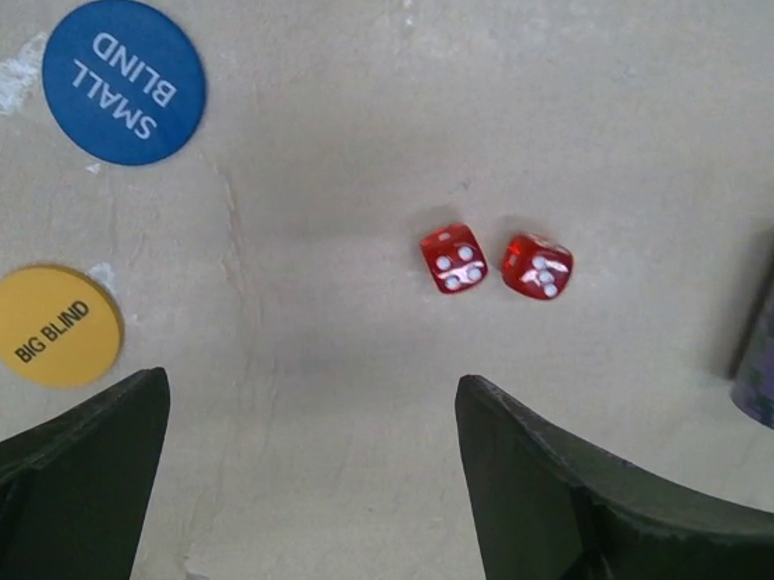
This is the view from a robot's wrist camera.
- gripper opening for the red die at (458, 268): 0.7 inches
- the blue disc at (122, 64) / the red die at (458, 268) distance: 4.8 inches
